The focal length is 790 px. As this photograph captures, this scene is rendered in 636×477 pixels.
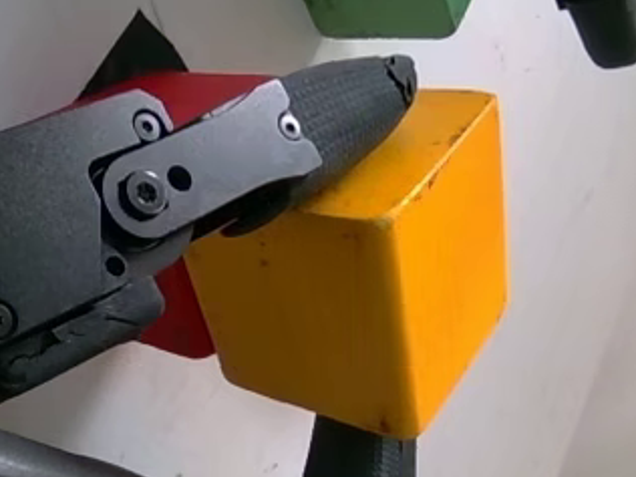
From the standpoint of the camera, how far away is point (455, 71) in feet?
1.19

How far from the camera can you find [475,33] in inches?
14.62

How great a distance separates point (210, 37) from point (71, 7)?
0.05 meters

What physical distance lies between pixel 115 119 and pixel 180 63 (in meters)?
0.13

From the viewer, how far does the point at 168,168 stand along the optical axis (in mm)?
94

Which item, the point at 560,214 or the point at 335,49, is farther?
the point at 560,214

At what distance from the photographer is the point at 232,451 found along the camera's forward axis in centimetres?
26.2

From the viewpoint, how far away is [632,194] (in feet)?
2.22

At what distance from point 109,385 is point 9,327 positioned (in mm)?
137

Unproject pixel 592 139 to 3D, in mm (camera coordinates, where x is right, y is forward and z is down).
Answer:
(179, 557, -63)

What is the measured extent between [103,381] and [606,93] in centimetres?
45.5

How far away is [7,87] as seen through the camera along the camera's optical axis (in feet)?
0.56

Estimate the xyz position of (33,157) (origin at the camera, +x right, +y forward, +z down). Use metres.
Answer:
(-0.030, 0.082, -0.009)

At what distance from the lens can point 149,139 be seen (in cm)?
9.3

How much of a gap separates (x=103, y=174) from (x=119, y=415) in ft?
0.46

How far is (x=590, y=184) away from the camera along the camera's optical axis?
0.57 meters

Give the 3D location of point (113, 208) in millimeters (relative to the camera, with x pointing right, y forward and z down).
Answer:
(-23, 87, -3)

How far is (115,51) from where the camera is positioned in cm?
19.6
